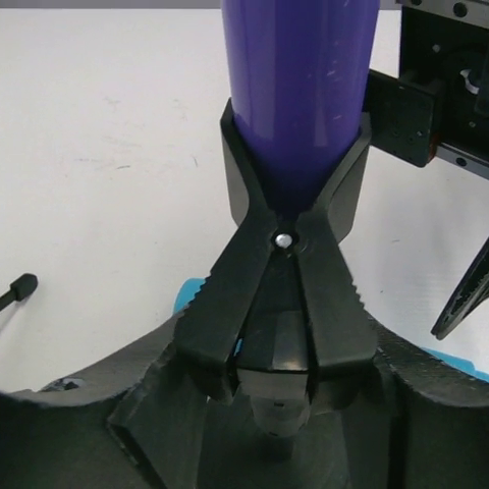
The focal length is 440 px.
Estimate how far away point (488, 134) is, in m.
0.22
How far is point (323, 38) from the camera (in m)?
0.09
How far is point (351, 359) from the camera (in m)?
0.08
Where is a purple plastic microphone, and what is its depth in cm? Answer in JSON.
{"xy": [300, 41], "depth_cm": 9.3}
